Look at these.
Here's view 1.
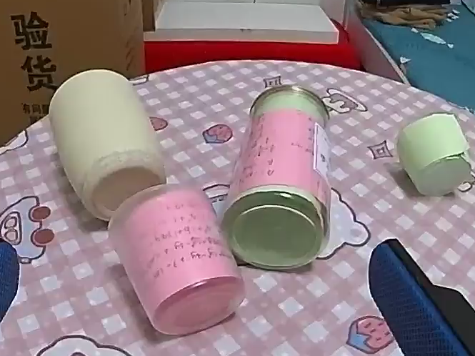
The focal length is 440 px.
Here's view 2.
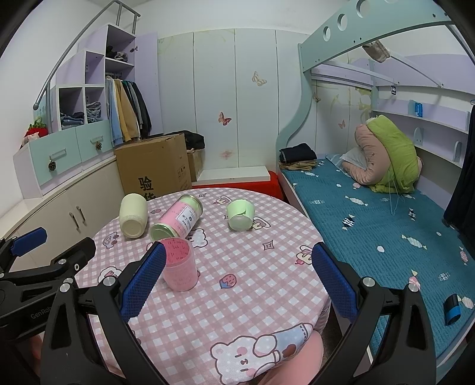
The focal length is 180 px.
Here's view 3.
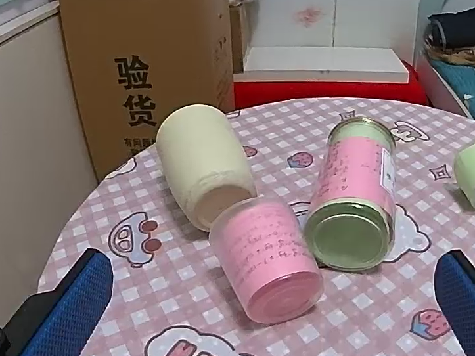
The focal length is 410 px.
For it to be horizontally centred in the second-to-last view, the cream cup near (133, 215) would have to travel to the right.
